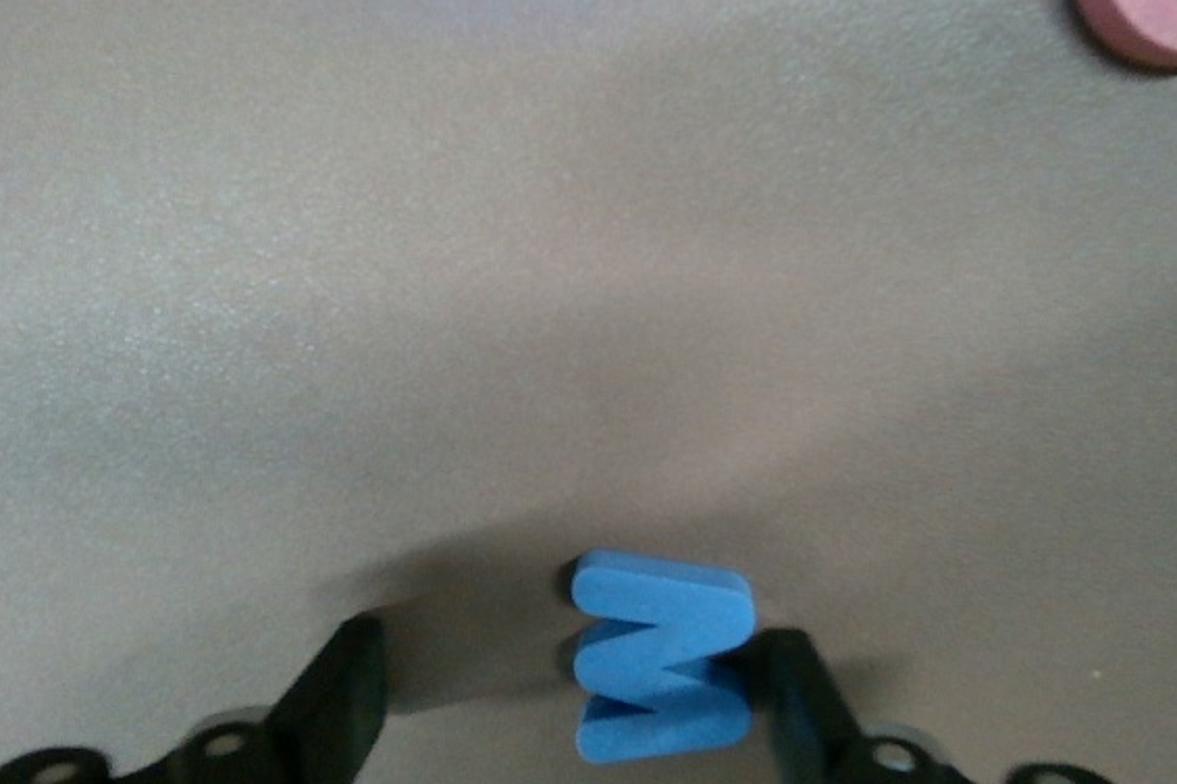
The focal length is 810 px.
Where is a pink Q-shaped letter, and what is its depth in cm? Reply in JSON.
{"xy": [1140, 19], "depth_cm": 11.6}
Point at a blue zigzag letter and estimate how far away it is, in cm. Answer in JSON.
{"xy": [664, 701], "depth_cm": 14.0}
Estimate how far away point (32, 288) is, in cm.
13.5
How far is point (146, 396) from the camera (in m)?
0.139
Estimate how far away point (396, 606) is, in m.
0.145
